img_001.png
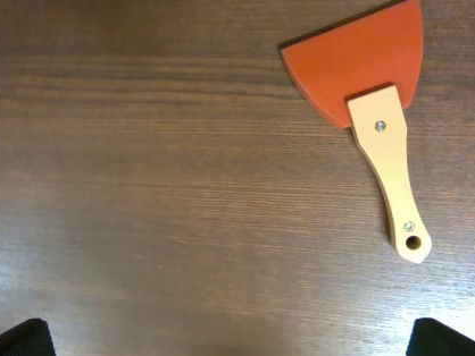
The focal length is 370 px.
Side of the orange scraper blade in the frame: right.
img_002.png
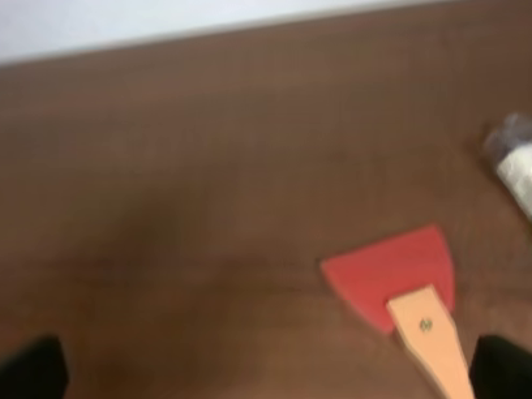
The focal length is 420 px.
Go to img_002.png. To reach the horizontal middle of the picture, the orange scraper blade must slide left.
